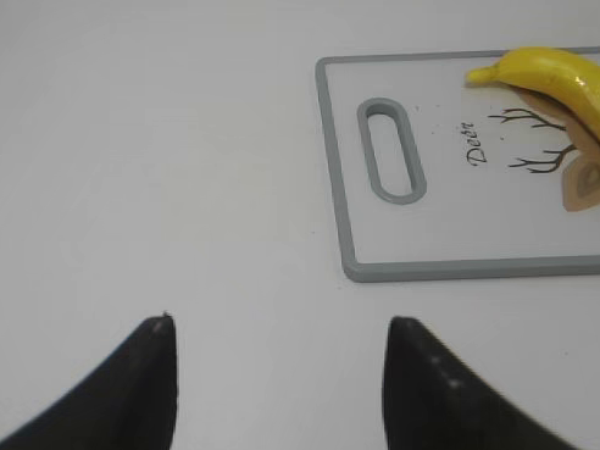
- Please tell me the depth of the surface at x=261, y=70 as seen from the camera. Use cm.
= 52.6
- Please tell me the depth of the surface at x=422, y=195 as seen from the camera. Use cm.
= 43.5
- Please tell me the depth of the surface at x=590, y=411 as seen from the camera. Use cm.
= 35.1
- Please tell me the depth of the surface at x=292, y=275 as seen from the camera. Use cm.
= 39.9
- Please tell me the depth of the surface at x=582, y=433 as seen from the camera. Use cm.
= 34.3
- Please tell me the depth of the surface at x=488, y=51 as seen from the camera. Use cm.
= 54.0
